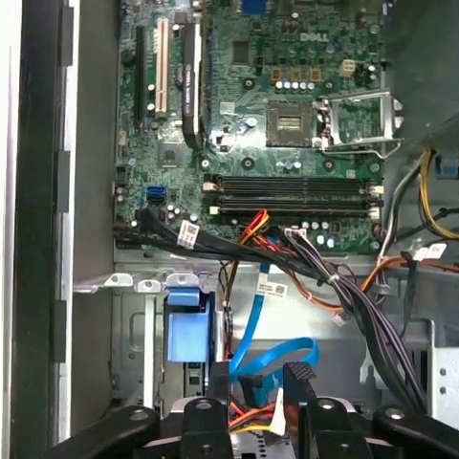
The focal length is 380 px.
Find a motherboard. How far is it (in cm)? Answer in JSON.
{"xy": [250, 104], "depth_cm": 35.2}
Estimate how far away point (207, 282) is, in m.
0.22
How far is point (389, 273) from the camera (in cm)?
32.8
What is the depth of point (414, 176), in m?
0.34
